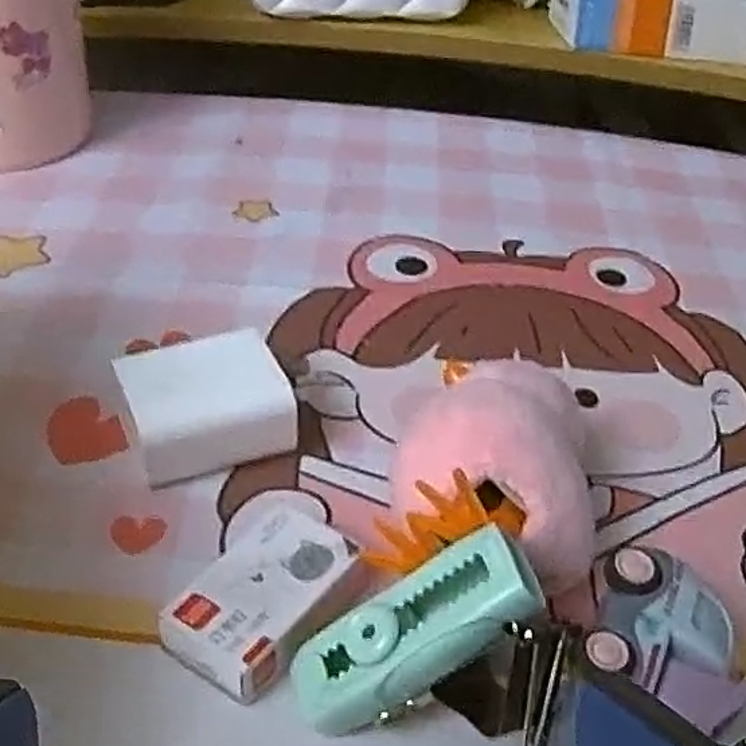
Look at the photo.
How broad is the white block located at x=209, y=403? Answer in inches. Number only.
2.1
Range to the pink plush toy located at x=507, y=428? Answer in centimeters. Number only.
27.2
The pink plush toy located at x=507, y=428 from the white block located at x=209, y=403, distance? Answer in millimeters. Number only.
95
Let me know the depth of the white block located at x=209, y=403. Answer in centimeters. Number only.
31.2
